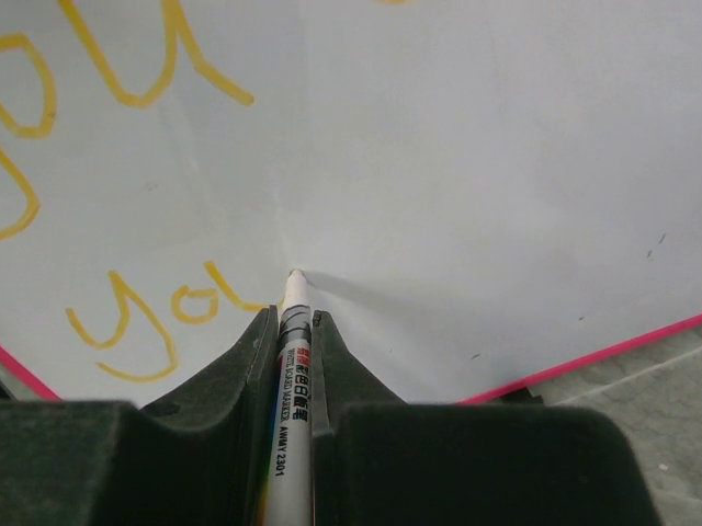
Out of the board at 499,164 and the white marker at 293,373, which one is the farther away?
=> board
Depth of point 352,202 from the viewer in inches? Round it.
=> 7
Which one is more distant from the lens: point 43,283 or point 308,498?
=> point 43,283
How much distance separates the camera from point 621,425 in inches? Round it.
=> 11
